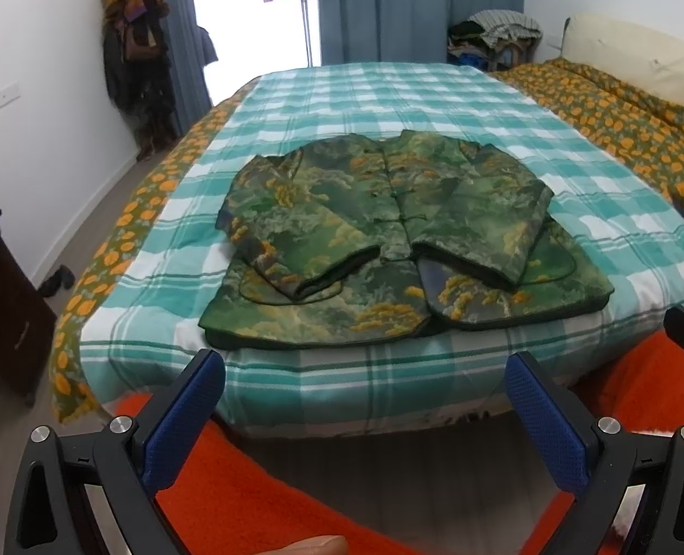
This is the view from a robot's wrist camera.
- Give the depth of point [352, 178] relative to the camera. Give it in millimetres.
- 636 millimetres
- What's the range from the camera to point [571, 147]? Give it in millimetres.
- 797 millimetres
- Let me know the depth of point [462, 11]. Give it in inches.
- 75.7 inches
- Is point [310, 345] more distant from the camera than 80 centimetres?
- no
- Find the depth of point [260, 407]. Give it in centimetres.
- 35.8 centimetres
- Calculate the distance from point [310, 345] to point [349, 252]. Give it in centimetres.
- 13.8 centimetres
